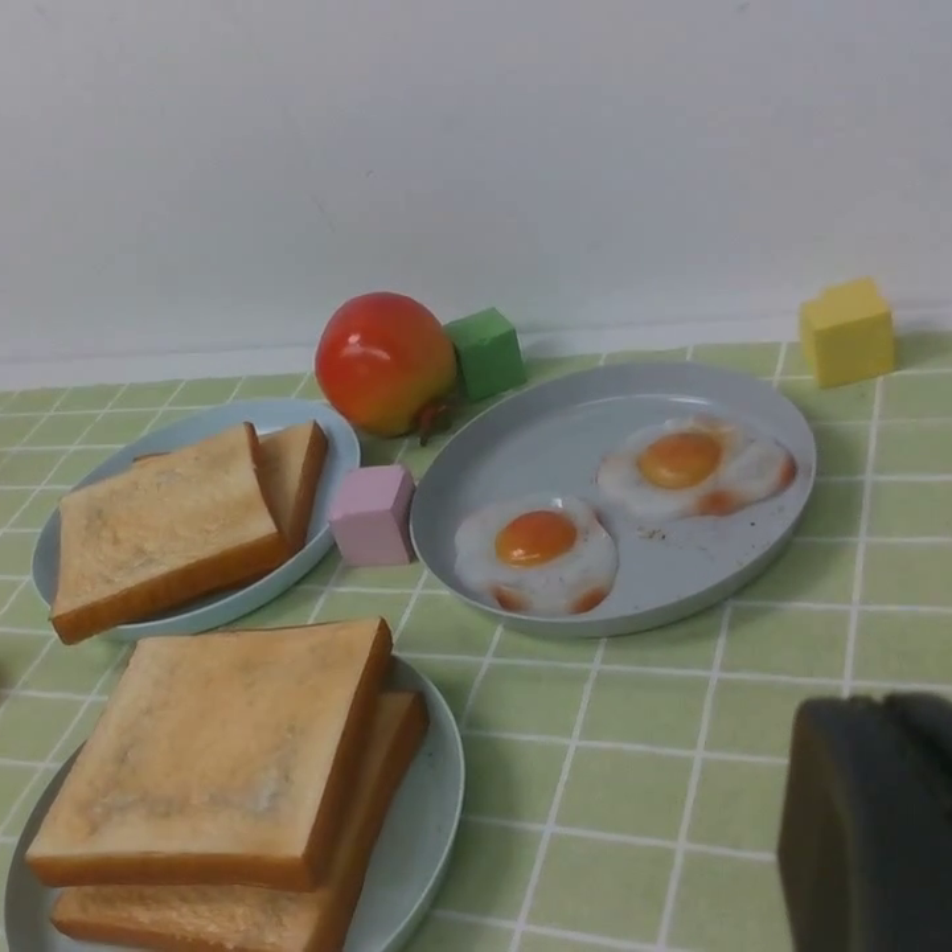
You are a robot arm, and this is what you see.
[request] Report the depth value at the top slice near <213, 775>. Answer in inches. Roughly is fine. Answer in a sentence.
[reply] The z-distance from the camera to the top slice near <213, 775> is 18 in.
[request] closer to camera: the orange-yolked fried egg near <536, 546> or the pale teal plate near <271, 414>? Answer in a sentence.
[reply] Comparing the orange-yolked fried egg near <536, 546> with the pale teal plate near <271, 414>, the nearer to the camera is the orange-yolked fried egg.
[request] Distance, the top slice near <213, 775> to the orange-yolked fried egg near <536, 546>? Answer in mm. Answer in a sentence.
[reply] A string stretched from the top slice near <213, 775> to the orange-yolked fried egg near <536, 546> would measure 183 mm.
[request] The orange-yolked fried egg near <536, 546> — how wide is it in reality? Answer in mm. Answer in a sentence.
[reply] The true width of the orange-yolked fried egg near <536, 546> is 76 mm.
